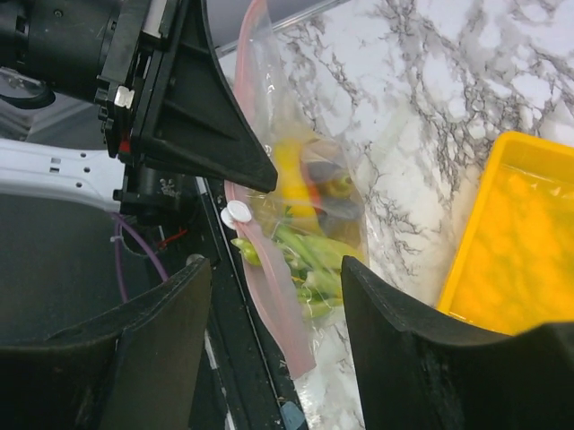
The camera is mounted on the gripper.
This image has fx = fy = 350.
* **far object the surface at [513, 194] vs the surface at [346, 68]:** surface at [346, 68]
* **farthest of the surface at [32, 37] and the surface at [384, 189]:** surface at [384, 189]
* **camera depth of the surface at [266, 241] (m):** 0.20
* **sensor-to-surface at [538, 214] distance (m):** 0.44
